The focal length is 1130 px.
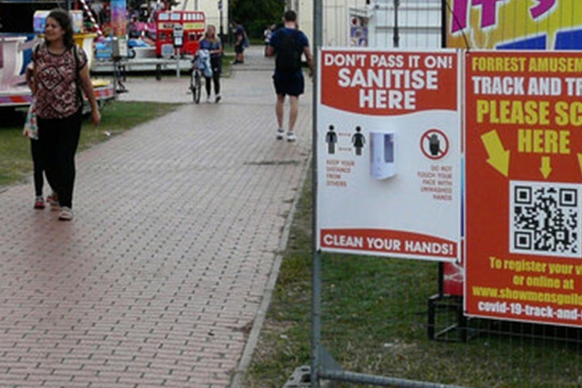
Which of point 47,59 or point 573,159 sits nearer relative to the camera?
point 573,159

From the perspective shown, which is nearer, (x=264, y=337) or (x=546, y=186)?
(x=546, y=186)

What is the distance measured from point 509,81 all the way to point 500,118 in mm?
169

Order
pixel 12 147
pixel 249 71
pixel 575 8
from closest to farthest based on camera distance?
pixel 575 8 < pixel 12 147 < pixel 249 71

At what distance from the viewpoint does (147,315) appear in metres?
7.23

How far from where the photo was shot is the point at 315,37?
5.13 m

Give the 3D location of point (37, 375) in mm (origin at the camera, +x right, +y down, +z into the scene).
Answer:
(-1333, 948, 6040)

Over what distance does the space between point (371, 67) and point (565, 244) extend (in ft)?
3.74

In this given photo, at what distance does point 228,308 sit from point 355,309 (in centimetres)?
83

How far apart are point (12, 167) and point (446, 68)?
1020 cm

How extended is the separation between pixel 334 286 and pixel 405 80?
326 cm

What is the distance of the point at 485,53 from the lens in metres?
4.85

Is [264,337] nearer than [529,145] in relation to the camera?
No

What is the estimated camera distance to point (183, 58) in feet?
124

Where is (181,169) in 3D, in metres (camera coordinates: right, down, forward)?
(-1.36, -0.30, 13.98)

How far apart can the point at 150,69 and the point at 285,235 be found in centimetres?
2980

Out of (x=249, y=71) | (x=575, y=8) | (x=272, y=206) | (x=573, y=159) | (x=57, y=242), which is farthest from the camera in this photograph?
(x=249, y=71)

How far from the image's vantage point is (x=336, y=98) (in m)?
5.12

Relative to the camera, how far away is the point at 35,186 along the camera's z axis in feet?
36.6

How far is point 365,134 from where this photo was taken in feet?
16.7

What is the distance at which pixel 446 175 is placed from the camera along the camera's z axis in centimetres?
496

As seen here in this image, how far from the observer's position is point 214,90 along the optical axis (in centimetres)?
2623

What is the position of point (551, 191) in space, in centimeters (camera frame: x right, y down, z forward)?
(111, -1, 483)
